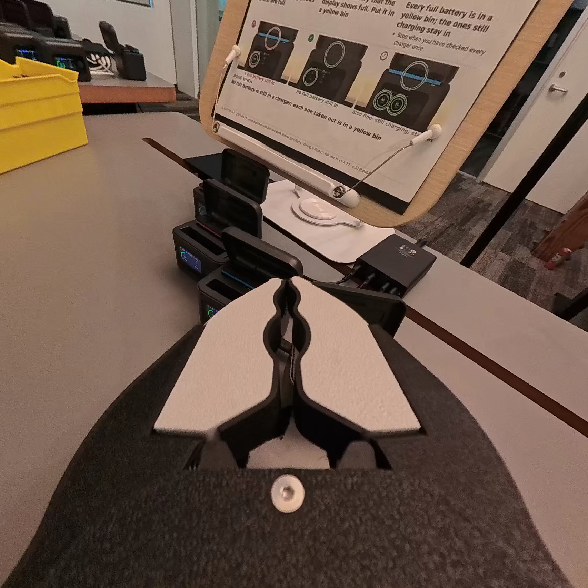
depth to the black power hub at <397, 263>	13.6 in
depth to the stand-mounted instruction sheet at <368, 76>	10.4 in
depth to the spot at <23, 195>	14.0 in
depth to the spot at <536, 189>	117.3 in
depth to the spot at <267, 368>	3.1 in
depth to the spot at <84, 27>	110.9 in
